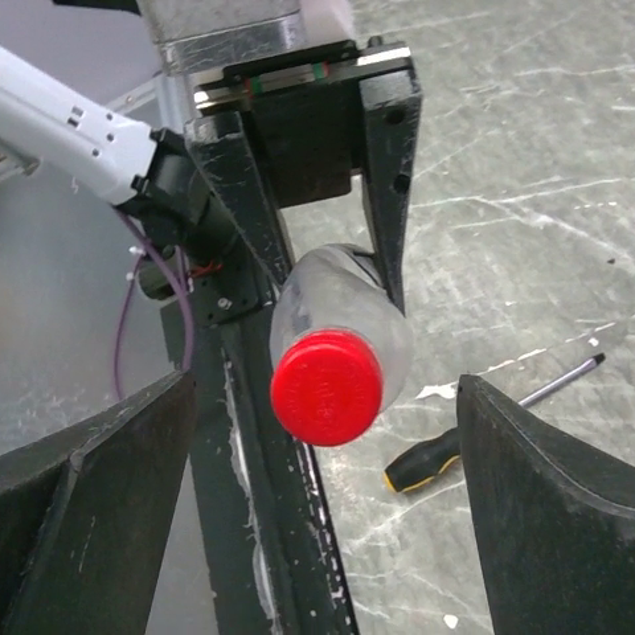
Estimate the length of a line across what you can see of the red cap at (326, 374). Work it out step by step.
Real size ≈ 3.4 cm
Edges: (326, 328), (326, 446)
Size in pixels = 446 - 328 = 118 px
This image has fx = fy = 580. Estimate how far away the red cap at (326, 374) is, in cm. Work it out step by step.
Depth = focal length · real size / size in pixels = 580 · 3.4 / 118 = 16.7 cm
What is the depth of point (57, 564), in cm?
8.2
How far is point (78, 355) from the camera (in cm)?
64.1
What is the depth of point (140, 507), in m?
0.113
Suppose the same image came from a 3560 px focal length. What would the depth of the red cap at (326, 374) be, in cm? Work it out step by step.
Depth = focal length · real size / size in pixels = 3560 · 3.4 / 118 = 102.6 cm
